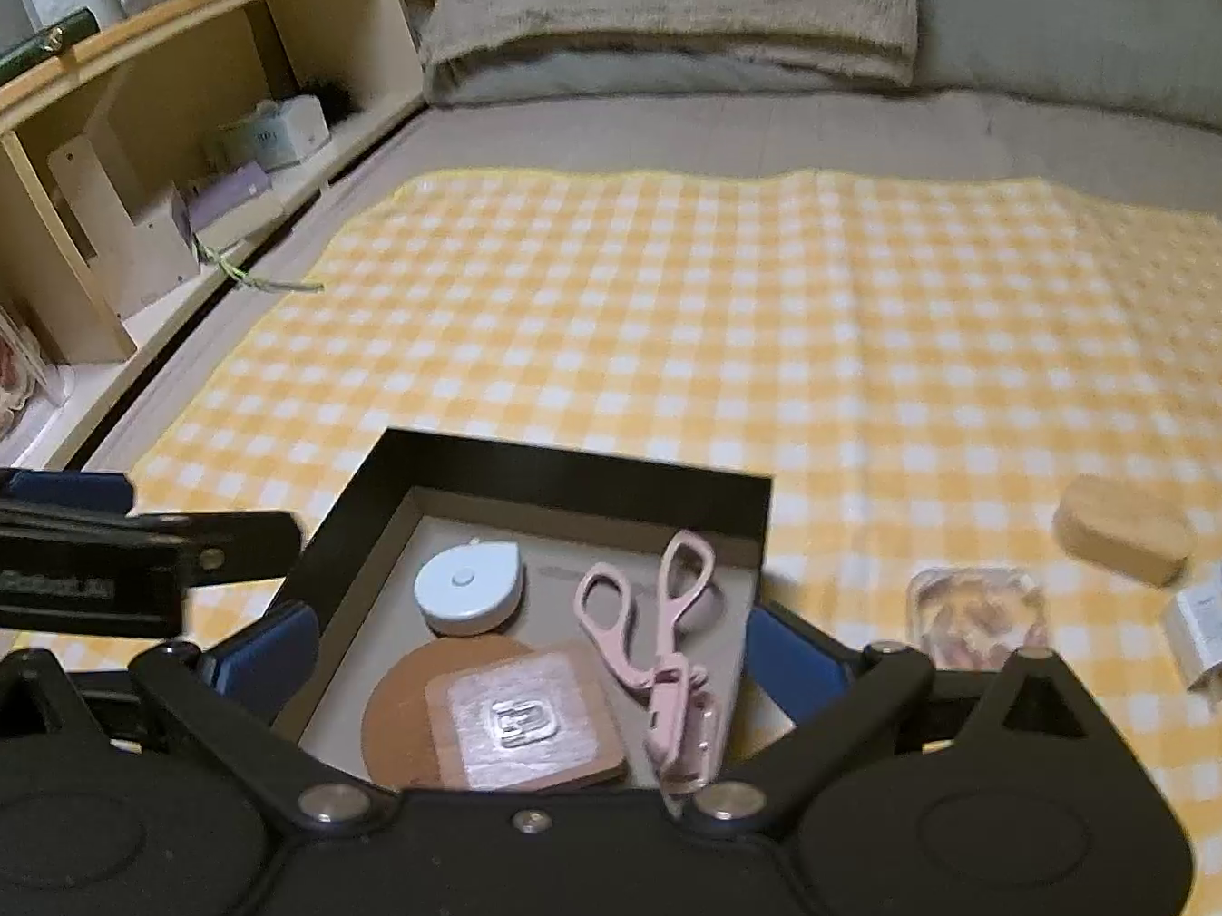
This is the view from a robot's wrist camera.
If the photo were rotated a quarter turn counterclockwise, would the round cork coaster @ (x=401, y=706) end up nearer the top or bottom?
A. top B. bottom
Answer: B. bottom
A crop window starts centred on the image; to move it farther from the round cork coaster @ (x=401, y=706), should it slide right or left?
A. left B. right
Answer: B. right
